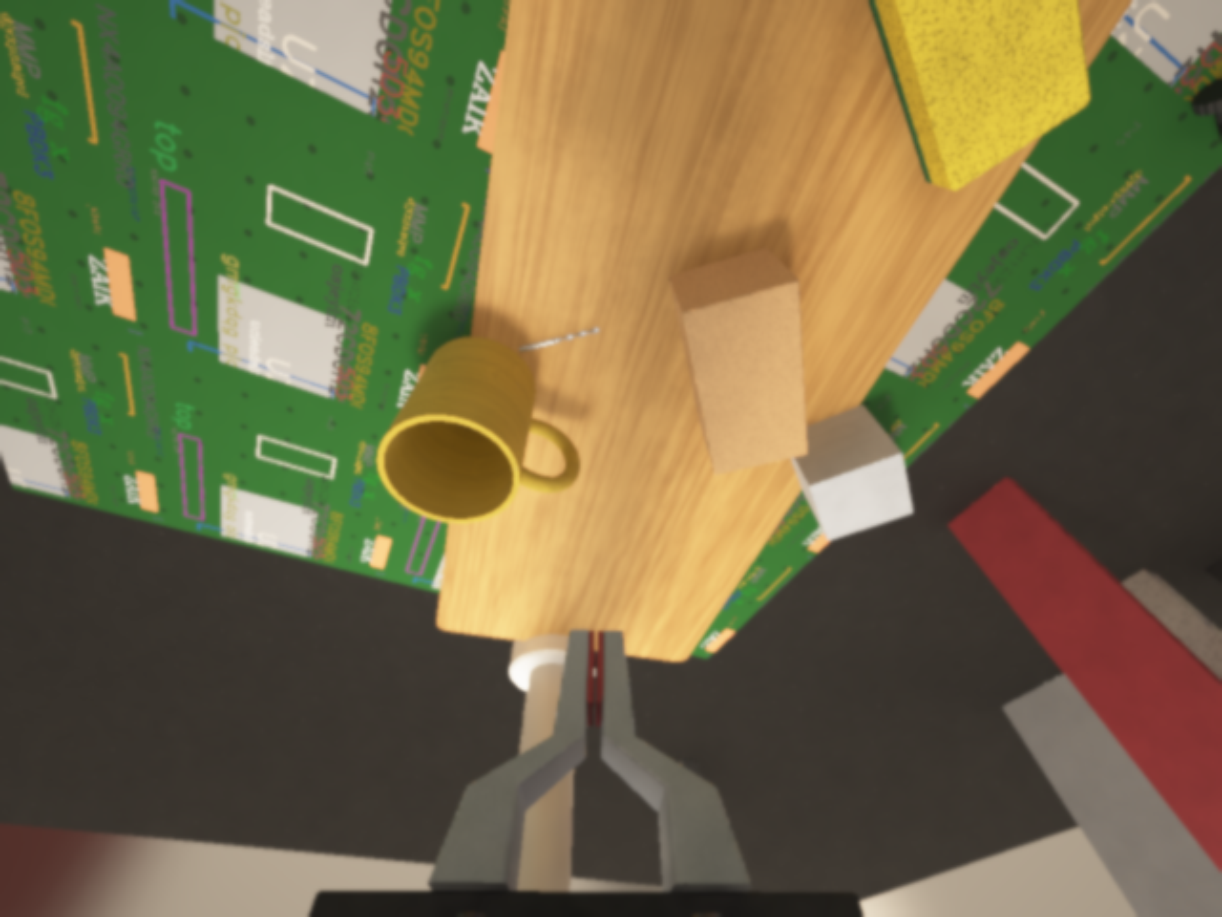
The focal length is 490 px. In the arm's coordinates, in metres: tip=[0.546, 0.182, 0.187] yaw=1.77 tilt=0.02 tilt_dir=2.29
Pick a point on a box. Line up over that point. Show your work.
Box: pixel (745, 358)
Where the gripper would land: (596, 302)
Gap right in the picture ≈ 0.078 m
Gap up in the picture ≈ -0.007 m
Picture right, in the arm's axes = (cos(yaw), sin(yaw)) = (cos(1.77), sin(1.77)) = (-0.198, 0.980)
Picture up, in the arm's axes = (-sin(yaw), cos(yaw)) = (-0.980, -0.198)
Move = gap right × picture right + gap up × picture up = 0.078 × (-0.198, 0.980) + (-0.007) × (-0.980, -0.198) = (-0.009, 0.078) m
Target = tip + move = (0.546, 0.182) + (-0.009, 0.078) = (0.537, 0.260) m
Distance to move = √((-0.009)² + 0.078²) = 0.079 m
Lined up before the move (within 0.02 m)? 0.079 ≥ 0.02, so no
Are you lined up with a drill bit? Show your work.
Drill bit: pixel (556, 341)
Where the gripper would land: (596, 302)
Gap right in the picture ≈ -0.025 m
Gap up in the picture ≈ -0.024 m
Picture right, in the arm's axes = (cos(yaw), sin(yaw)) = (cos(1.77), sin(1.77)) = (-0.198, 0.980)
Picture up, in the arm's axes = (-sin(yaw), cos(yaw)) = (-0.980, -0.198)
Move = gap right × picture right + gap up × picture up = -0.025 × (-0.198, 0.980) + (-0.024) × (-0.980, -0.198) = (0.028, -0.020) m
Target = tip + move = (0.546, 0.182) + (0.028, -0.020) = (0.574, 0.162) m
Distance to move = √(0.028² + (-0.020)²) = 0.034 m
Lined up (within 0.02 m)? 0.034 ≥ 0.02, so no
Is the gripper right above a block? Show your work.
Block: pixel (852, 474)
Where the gripper would land: (596, 302)
Gap right in the picture ≈ 0.163 m
Gap up in the picture ≈ -0.085 m
Picture right, in the arm's axes = (cos(yaw), sin(yaw)) = (cos(1.77), sin(1.77)) = (-0.198, 0.980)
Picture up, in the arm's axes = (-sin(yaw), cos(yaw)) = (-0.980, -0.198)
Move = gap right × picture right + gap up × picture up = 0.163 × (-0.198, 0.980) + (-0.085) × (-0.980, -0.198) = (0.051, 0.177) m
Target = tip + move = (0.546, 0.182) + (0.051, 0.177) = (0.597, 0.359) m
Distance to move = √(0.051² + 0.177²) = 0.184 m
Lined up (within 0.02 m)? 0.184 ≥ 0.02, so no
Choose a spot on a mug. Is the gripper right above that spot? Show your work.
Mug: pixel (461, 455)
Where the gripper would land: (596, 302)
Gap right in the picture ≈ -0.088 m
Gap up in the picture ≈ -0.092 m
Picture right, in the arm's axes = (cos(yaw), sin(yaw)) = (cos(1.77), sin(1.77)) = (-0.198, 0.980)
Picture up, in the arm's axes = (-sin(yaw), cos(yaw)) = (-0.980, -0.198)
Move = gap right × picture right + gap up × picture up = -0.088 × (-0.198, 0.980) + (-0.092) × (-0.980, -0.198) = (0.108, -0.068) m
Target = tip + move = (0.546, 0.182) + (0.108, -0.068) = (0.654, 0.114) m
Distance to move = √(0.108² + (-0.068)²) = 0.128 m
Lined up (within 0.02 m)? 0.128 ≥ 0.02, so no
